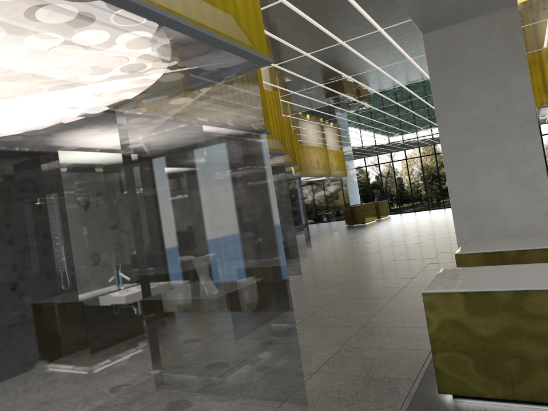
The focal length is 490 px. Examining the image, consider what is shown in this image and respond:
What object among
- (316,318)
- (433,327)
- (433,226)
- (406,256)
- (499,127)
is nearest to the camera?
(433,327)

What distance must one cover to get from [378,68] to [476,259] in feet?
30.3

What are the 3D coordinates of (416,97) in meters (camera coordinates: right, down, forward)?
(5.64, -4.44, 22.12)

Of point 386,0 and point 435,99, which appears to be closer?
point 386,0

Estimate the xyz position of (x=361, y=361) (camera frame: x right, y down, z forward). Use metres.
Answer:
(1.13, 2.11, 7.07)

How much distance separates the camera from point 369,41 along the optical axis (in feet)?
41.9

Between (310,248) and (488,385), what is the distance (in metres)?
20.1

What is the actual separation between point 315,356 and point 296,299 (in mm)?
4672

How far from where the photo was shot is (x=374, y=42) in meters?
13.0

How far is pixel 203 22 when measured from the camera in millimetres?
4456

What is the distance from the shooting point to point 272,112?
1549 centimetres

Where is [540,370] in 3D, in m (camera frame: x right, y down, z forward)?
(2.36, 1.52, 5.20)

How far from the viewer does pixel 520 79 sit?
10650mm

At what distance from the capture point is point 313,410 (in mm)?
5500

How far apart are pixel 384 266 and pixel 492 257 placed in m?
8.03

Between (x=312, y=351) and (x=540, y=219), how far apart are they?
5.59m

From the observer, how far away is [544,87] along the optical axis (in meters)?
17.6

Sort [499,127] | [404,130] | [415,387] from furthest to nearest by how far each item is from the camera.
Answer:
[404,130] → [499,127] → [415,387]

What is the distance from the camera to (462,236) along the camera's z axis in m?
11.2

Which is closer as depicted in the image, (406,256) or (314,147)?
(406,256)

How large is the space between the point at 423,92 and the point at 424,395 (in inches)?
678

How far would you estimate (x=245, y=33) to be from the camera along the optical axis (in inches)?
207
